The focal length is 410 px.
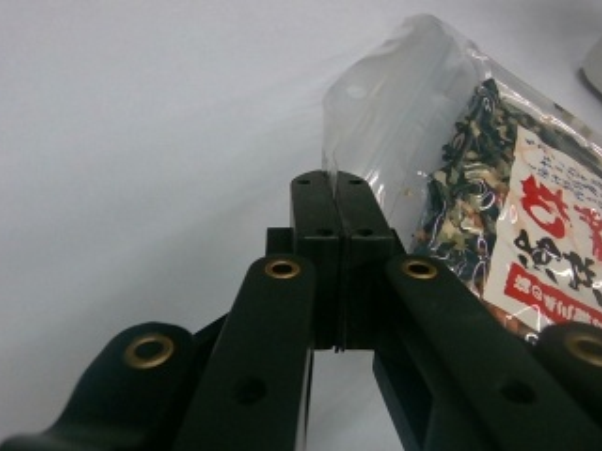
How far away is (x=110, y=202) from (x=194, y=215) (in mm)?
25

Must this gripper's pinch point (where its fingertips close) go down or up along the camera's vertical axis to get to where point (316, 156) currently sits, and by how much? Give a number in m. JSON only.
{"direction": "up", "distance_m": 0.022}

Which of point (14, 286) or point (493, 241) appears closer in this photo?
point (14, 286)

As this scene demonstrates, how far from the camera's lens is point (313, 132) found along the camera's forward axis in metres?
0.16

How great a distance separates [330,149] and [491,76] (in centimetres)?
10.8

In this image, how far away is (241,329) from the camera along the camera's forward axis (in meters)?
0.06

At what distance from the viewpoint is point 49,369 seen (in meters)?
0.10

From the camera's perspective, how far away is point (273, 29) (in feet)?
0.62

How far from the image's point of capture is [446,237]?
139 mm

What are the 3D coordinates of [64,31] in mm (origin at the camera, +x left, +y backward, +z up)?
(89, -152, 73)

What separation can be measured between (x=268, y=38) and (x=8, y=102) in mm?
107

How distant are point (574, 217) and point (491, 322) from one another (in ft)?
0.42

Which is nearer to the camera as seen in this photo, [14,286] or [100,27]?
[14,286]

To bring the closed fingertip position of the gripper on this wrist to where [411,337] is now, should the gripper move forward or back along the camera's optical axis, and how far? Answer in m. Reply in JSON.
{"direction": "back", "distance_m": 0.041}

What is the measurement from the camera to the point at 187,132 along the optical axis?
146 mm

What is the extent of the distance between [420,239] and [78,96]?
12.6cm

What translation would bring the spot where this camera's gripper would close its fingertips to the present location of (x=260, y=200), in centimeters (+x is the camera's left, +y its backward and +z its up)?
(1.8, -3.3, 0.4)

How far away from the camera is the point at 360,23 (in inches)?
8.47

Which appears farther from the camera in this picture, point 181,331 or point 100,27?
point 100,27

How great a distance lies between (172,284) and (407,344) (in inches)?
2.91

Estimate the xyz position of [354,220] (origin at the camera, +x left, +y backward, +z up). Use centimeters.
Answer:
(-1.2, -9.1, 0.1)

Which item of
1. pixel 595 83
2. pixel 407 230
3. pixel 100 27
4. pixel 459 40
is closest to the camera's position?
pixel 407 230

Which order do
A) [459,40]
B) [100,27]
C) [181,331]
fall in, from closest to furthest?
[181,331] → [100,27] → [459,40]

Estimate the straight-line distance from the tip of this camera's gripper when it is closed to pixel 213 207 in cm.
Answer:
4.2

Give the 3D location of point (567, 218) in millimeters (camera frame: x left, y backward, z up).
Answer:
(-105, -160, 3)

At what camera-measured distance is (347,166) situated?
0.15 m

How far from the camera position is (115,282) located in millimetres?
113
